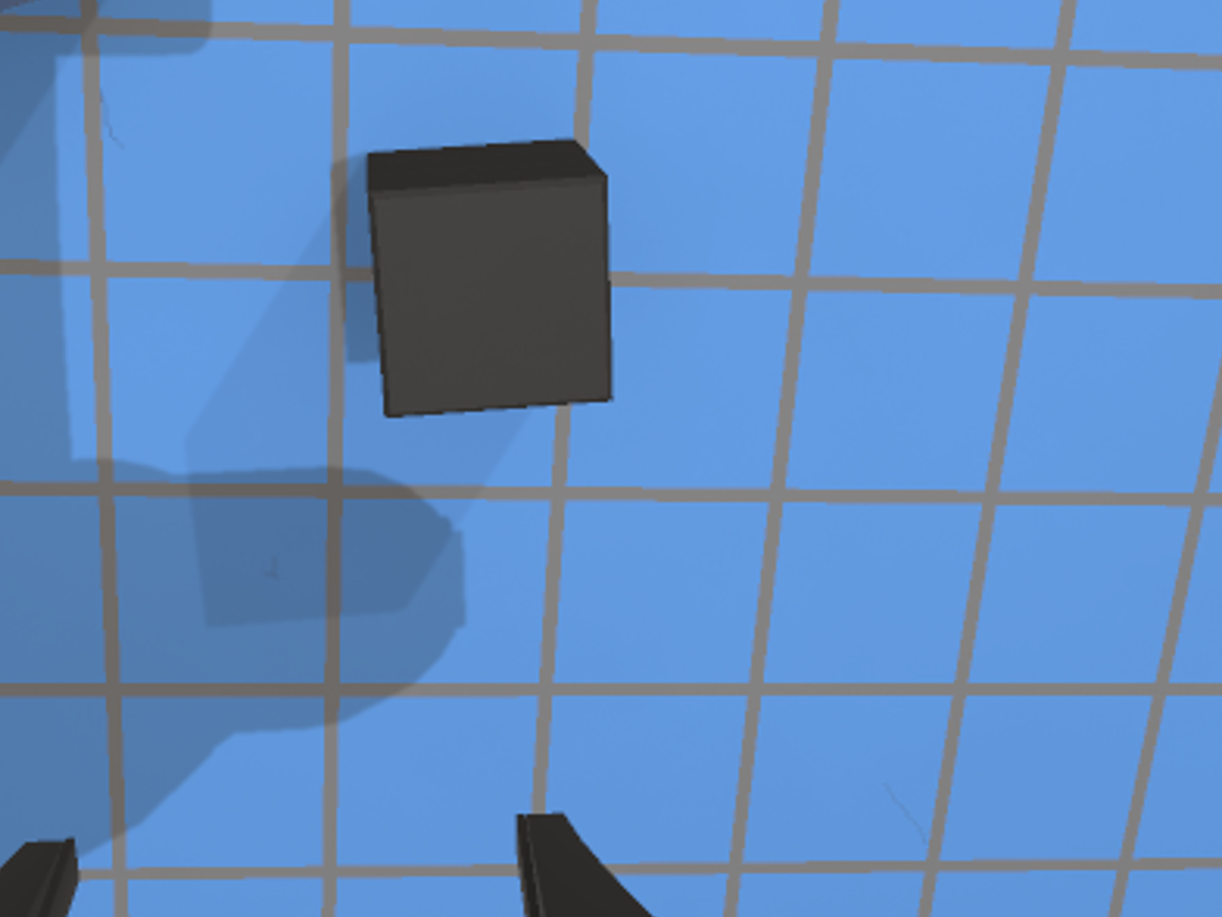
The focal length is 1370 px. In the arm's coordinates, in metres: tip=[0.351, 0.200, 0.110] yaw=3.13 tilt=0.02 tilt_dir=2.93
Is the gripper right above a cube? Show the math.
Cube: at (490, 276)
Where the gripper would land: (322, 519)
Error right in the image: about 0.029 m
Error up in the image: about 0.053 m
Image right, in the arm's axes = (cos(yaw), sin(yaw)) = (cos(3.13), sin(3.13)) = (-1.000, 0.012)
Image up, in the arm's axes = (-sin(yaw), cos(yaw)) = (-0.012, -1.000)
Move = error right * image right + error up * image up = 0.029 * (-1.000, 0.012) + 0.053 * (-0.012, -1.000) = (-0.030, -0.053) m
New position = tip + move = (0.351, 0.200) + (-0.030, -0.053) = (0.321, 0.147) m
Distance to move = sqrt((-0.030)^2 + (-0.053)^2) = 0.061 m
Lined up (within 0.02 m)? 0.061 >= 0.02, so no
